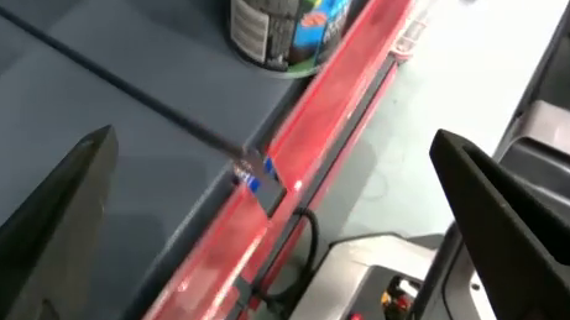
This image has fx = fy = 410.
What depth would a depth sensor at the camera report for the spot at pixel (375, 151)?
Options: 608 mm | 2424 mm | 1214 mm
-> 1214 mm
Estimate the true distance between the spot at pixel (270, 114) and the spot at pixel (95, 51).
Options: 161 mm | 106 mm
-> 106 mm
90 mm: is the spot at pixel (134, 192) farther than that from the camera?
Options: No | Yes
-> Yes
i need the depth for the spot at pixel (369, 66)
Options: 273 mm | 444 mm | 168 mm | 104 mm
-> 273 mm
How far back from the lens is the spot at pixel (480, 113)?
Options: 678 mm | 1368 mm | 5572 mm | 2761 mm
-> 1368 mm
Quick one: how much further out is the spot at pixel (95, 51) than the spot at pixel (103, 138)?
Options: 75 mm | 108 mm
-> 108 mm
